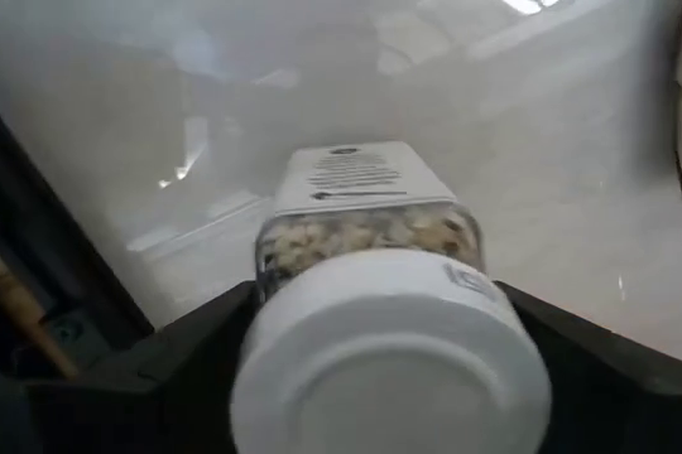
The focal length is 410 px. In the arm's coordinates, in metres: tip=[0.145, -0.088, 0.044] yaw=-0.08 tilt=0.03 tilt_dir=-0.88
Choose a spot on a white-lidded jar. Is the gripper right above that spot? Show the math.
White-lidded jar: at (389, 366)
Going straight down, the gripper lands at: (360, 223)
Error right in the picture ~ -0.004 m
Error up in the picture ~ 0.021 m (measured in the arm's xy plane; from this camera angle, the point appears below the landing spot)
Picture right, in the arm's axes = (cos(yaw), sin(yaw)) = (cos(-0.08), sin(-0.08)) = (0.997, -0.080)
Picture up, in the arm's axes = (-sin(yaw), cos(yaw)) = (0.080, 0.997)
Move = error right * picture right + error up * picture up = -0.004 * (0.997, -0.080) + 0.021 * (0.080, 0.997) = (-0.002, 0.021) m
Goal = tip + move = (0.145, -0.088) + (-0.002, 0.021) = (0.143, -0.067) m
Length of the move = sqrt((-0.002)**2 + 0.021**2) = 0.021 m
Lined up (within 0.02 m)? 0.021 >= 0.02, so no
